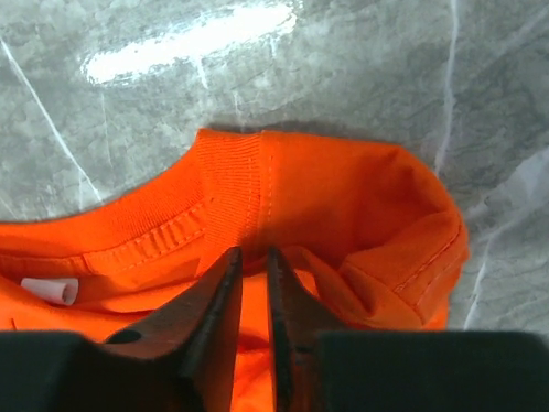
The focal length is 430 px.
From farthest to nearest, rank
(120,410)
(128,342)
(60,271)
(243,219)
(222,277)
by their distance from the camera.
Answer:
(60,271) → (243,219) → (222,277) → (128,342) → (120,410)

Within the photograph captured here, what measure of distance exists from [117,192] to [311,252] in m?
0.08

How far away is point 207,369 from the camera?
7.8 cm

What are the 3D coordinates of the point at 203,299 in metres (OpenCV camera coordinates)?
(-0.016, 0.021, 0.097)

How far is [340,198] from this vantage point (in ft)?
0.44

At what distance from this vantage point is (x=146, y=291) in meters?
0.17

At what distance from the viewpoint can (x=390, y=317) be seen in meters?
0.12

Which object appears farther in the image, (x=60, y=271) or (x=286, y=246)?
(x=60, y=271)

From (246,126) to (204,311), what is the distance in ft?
0.23

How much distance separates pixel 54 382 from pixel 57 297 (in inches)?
6.45

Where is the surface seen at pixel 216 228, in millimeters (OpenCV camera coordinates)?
(-20, 8, 149)

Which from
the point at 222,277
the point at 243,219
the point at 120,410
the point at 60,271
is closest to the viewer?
the point at 120,410

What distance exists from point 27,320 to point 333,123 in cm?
14.1

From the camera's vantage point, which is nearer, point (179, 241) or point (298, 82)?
point (298, 82)

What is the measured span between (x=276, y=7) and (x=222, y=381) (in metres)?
0.10

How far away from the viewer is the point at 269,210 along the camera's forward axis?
0.448 feet

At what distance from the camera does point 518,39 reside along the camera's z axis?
115mm

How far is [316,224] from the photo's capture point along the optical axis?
137mm

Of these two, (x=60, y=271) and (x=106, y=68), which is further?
(x=60, y=271)

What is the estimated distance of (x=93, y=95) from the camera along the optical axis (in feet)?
0.49

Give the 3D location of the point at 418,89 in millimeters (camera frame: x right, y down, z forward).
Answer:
(42, -34, 126)

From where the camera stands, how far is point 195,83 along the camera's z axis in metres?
0.14

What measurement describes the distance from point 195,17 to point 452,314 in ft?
0.44
